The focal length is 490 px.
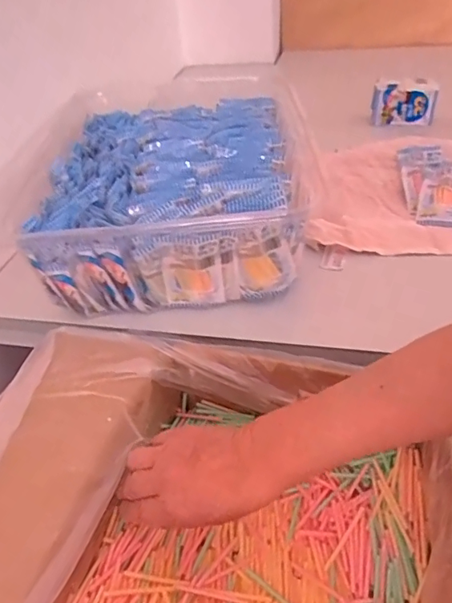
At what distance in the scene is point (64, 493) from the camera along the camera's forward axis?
0.378m

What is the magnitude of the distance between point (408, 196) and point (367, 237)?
0.110m

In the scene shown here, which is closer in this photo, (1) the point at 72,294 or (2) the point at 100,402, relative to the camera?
(2) the point at 100,402

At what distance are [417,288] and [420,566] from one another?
0.301 meters

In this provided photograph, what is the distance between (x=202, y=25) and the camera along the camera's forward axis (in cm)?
153.2

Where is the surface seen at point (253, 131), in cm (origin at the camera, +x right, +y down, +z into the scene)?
(3.9, -23.7, 67.9)

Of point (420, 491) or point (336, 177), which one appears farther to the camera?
point (336, 177)

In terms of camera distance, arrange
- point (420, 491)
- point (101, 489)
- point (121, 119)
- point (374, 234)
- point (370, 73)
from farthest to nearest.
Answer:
1. point (370, 73)
2. point (121, 119)
3. point (374, 234)
4. point (420, 491)
5. point (101, 489)

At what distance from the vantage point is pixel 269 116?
73.2 centimetres

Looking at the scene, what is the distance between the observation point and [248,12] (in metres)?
1.400

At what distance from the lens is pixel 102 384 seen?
45.7 centimetres

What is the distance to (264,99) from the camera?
772 millimetres

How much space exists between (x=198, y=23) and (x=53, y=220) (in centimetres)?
126.5

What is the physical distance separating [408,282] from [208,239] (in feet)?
0.826

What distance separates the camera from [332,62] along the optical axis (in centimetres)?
131.4

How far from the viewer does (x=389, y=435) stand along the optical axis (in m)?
0.344

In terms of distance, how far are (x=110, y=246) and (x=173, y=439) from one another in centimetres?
21.1

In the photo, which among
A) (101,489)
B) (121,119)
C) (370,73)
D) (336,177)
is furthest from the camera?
(370,73)

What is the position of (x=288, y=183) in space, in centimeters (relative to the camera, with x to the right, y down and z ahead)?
(7.5, -14.1, 58.2)

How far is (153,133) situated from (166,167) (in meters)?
0.126

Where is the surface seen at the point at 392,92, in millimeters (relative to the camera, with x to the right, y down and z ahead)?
(306, -384, 896)

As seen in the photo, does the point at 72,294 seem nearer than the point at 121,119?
Yes

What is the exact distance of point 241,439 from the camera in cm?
37.8
